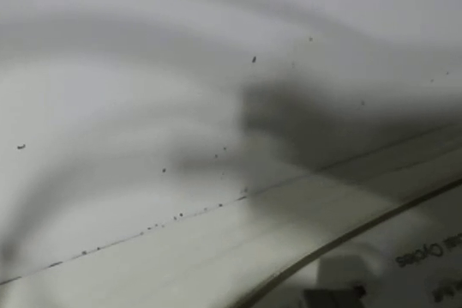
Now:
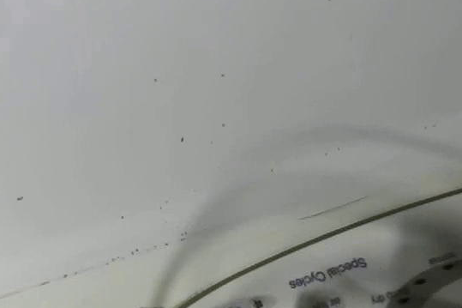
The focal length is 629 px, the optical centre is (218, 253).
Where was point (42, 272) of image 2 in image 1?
[52, 250]
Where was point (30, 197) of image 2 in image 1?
[37, 146]
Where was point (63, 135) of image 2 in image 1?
[88, 51]
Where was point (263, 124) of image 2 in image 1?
[364, 39]
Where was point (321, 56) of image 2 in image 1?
out of view
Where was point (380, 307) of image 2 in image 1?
out of view
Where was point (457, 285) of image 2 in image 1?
out of view
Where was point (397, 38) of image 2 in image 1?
out of view
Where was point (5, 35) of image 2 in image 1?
out of view
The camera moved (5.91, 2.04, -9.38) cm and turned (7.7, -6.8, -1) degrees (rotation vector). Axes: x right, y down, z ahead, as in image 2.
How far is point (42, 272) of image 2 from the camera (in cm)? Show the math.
Same point in image 1: (52, 250)
Lens distortion: small
With the camera's turn undone = (52, 250) rotated by (-7.7, 6.8, 1) degrees = (128, 332)
Parallax in x = 128 - 42 = 86 px
Pixels from centre = 128 - 218 = -90 px
Depth = (focal length * move right - pixels from centre * move ahead) / parallax = (629 * 5.91 - (-90) * (-9.38)) / 86 = (3717.39 - 844.2) / 86 = 2873.19 / 86 = 33.4 cm
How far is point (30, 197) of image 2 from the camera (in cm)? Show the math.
Same point in image 1: (37, 146)
Lens distortion: small
With the camera's turn undone = (37, 146) rotated by (-7.7, 6.8, 1) degrees = (119, 231)
Parallax in x = 119 - 30 = 89 px
Pixels from centre = 119 - 218 = -99 px
Depth = (focal length * move right - pixels from centre * move ahead) / parallax = (629 * 5.91 - (-99) * (-9.38)) / 89 = (3717.39 - 928.62) / 89 = 2788.77 / 89 = 31.3 cm
